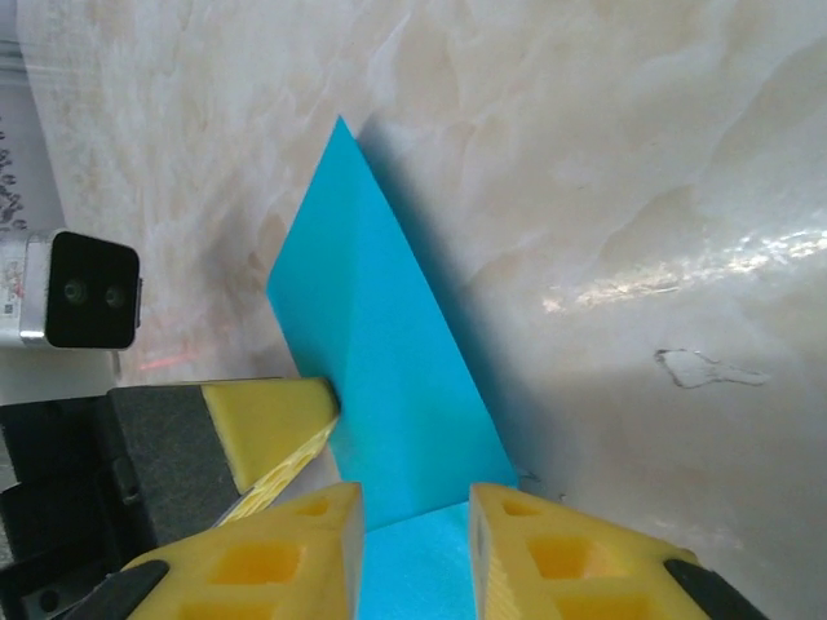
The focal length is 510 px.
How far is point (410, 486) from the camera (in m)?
0.15
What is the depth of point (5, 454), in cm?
14.2
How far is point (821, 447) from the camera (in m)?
0.08
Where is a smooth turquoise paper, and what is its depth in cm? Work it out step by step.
Location: (415, 438)
Endpoints: (302, 203), (443, 506)
Size in pixels = √((443 − 302)² + (506 − 203)²) = 334 px
Physical size ≈ 10.1 cm
Depth = focal length × physical size ÷ size in pixels = 510 × 10.1 ÷ 334 = 15.4 cm
